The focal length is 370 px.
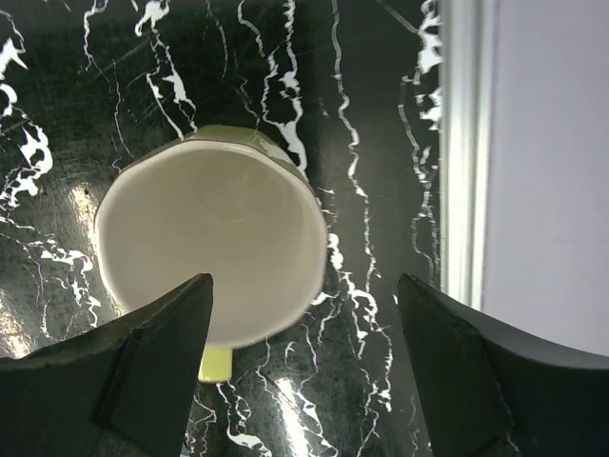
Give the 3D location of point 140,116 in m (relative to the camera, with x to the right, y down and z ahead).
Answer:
(-0.099, -0.069, 0.219)

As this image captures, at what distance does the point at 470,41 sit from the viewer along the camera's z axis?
238mm

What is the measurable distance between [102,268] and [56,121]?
135 mm

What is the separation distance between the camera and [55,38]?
0.653ft

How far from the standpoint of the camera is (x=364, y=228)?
26.5 cm

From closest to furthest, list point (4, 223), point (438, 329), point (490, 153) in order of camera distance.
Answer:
point (438, 329) → point (4, 223) → point (490, 153)

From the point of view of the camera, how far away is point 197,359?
0.13 metres

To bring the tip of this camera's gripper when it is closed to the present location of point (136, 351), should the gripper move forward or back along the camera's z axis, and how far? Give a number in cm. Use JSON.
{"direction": "back", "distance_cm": 6.5}

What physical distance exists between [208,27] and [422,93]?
13.4 cm

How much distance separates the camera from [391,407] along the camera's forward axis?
333mm

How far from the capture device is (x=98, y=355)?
0.07 meters

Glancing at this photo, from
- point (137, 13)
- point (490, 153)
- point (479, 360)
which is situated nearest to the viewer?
point (479, 360)

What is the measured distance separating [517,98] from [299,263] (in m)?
0.20

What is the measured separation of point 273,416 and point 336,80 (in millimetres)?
271

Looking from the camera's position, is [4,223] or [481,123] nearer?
[4,223]

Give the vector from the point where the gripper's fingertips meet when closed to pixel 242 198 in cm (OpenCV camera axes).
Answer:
(-4.1, -4.1, 9.1)

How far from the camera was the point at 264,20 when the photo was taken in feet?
0.69

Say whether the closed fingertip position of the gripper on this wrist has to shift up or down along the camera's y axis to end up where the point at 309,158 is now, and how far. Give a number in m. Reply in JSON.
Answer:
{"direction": "up", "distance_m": 0.067}

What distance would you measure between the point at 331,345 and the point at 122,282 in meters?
0.20

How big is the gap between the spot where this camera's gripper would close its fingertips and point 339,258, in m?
0.12

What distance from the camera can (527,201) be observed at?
0.27m

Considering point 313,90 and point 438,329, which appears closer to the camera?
point 438,329

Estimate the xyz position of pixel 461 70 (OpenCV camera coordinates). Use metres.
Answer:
(0.099, -0.104, 0.239)

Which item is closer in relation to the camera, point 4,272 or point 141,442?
point 141,442

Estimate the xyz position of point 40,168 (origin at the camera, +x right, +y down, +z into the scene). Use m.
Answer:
(-0.161, -0.038, 0.222)

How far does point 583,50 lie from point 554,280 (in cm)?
16.6

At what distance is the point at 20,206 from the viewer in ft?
0.75
